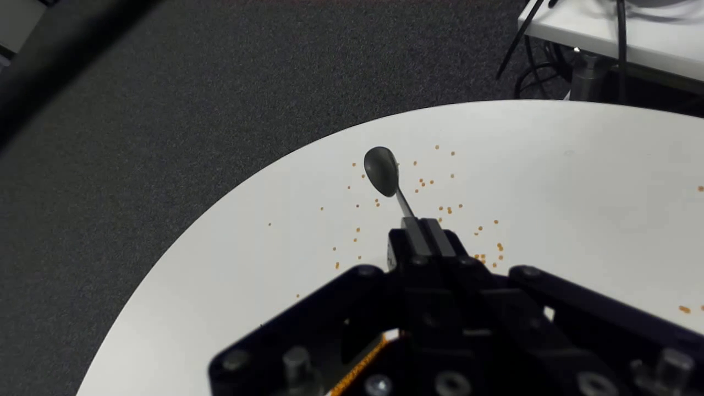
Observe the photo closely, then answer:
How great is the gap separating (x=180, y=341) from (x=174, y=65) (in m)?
1.980

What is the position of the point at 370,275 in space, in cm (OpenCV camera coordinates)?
(0.8, 2.5, 11.8)

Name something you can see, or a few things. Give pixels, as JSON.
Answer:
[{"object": "metal spoon", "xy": [382, 170]}]

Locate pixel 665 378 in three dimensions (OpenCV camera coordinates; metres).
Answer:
(0.072, 0.041, 0.085)

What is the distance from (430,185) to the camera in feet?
1.514

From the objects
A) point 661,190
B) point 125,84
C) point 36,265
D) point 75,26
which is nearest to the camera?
point 661,190

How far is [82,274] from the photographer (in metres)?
1.903

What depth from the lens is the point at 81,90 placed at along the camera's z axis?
8.187 feet

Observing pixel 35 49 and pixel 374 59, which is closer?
pixel 374 59

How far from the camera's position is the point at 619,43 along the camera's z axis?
39.7cm

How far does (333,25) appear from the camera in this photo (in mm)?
1693

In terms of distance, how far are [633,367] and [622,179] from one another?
35.7 centimetres

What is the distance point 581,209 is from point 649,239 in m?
0.061

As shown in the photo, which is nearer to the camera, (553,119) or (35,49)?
(553,119)

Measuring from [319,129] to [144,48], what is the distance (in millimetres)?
1513

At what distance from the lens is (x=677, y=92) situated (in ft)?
1.404

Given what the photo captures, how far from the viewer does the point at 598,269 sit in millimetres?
363

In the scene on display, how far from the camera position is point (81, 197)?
6.925 feet
